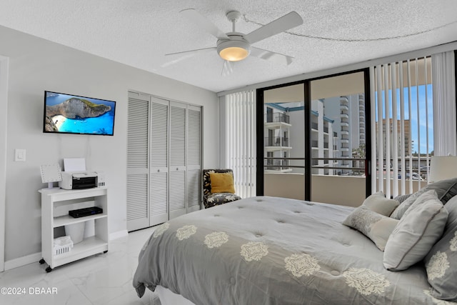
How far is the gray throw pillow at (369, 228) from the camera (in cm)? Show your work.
Endpoints: (348, 215), (390, 235)
True span ≈ 28.6 cm
Span in pixels = √((390 - 348)² + (235 - 215)²) = 47 px
Focal length ≈ 230 px
Depth = focal length × true span / span in pixels = 230 × 28.6 / 47 = 140.0 cm
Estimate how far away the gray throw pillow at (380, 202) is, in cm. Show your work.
Endpoints: (367, 196), (393, 211)
True span ≈ 21.8 cm
Span in pixels = √((393 - 367)² + (211 - 196)²) = 30 px
Depth = focal length × true span / span in pixels = 230 × 21.8 / 30 = 167.1 cm
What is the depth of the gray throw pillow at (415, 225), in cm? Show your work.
Endpoints: (437, 195), (385, 268)
True span ≈ 38.9 cm
Span in pixels = √((437 - 385)² + (268 - 195)²) = 90 px
Depth = focal length × true span / span in pixels = 230 × 38.9 / 90 = 99.4 cm
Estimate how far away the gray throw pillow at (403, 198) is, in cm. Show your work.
Endpoints: (398, 201), (412, 193)
True span ≈ 12.7 cm
Span in pixels = √((412 - 398)² + (201 - 193)²) = 16 px
Depth = focal length × true span / span in pixels = 230 × 12.7 / 16 = 182.6 cm
